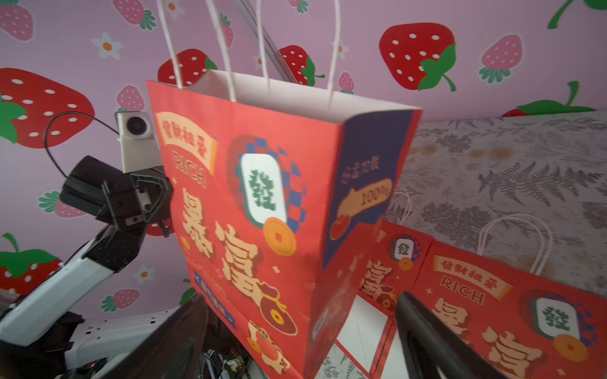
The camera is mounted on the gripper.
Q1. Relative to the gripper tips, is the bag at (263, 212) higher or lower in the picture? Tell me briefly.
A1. In the picture, the bag at (263, 212) appears higher than the gripper tips.

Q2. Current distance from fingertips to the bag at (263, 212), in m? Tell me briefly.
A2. Around 0.06 m to the bag at (263, 212).

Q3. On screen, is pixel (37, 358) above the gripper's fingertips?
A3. No.

